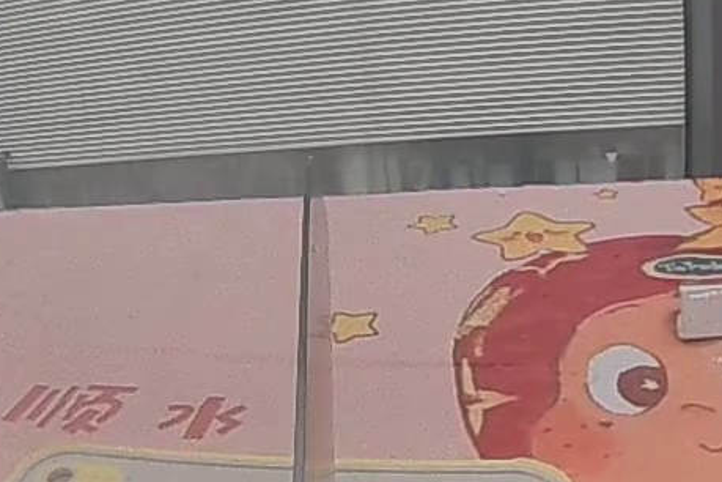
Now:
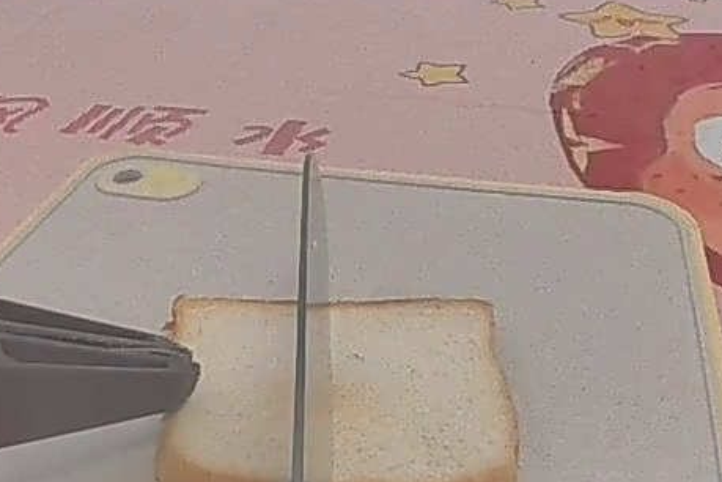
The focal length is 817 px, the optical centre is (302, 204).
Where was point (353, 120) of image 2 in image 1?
[268, 392]
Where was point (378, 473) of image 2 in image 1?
out of view
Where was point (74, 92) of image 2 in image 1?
[22, 351]
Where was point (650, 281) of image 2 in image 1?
out of view
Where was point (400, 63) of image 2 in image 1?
[321, 299]
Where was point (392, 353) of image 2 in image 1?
out of view
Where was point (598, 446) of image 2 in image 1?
out of view
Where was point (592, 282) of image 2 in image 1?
out of view
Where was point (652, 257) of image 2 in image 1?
out of view
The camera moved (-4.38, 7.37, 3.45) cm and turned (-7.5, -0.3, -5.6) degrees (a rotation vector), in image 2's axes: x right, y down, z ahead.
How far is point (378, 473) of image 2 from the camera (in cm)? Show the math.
Match in image 1: out of view, so can't triangulate
Estimated depth ≈ 18.7 cm
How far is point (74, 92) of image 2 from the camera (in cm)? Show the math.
Match in image 1: (22, 351)
Lens distortion: too large to triangulate
Estimated depth ≈ 45.4 cm
